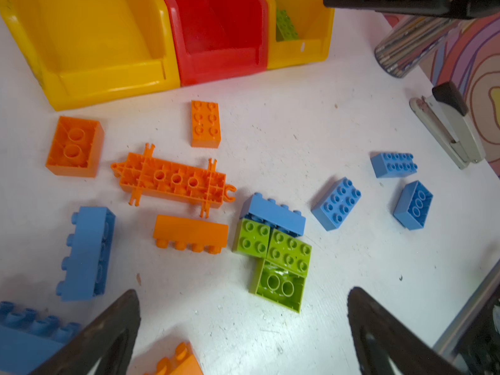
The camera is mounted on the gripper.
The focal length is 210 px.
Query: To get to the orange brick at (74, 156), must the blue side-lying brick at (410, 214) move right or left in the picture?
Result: left
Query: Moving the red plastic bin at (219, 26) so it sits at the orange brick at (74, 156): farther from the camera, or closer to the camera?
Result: closer
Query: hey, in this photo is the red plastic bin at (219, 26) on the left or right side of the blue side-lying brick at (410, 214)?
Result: left
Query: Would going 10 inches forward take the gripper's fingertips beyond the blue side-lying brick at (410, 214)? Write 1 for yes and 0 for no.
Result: 1
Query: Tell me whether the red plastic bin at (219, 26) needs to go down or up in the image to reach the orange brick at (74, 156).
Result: down
